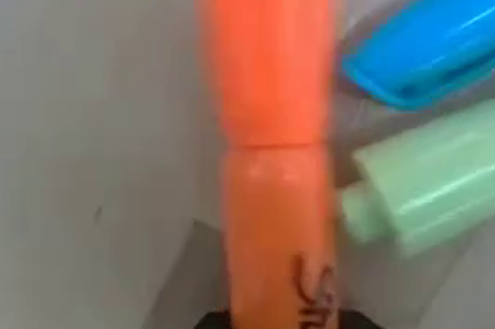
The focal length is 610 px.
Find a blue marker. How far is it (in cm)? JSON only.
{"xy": [494, 12], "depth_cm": 7.6}
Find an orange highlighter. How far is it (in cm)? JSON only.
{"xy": [267, 4], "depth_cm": 7.7}
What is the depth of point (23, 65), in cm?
8.8
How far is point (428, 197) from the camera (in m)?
0.080
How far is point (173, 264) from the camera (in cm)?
9.5
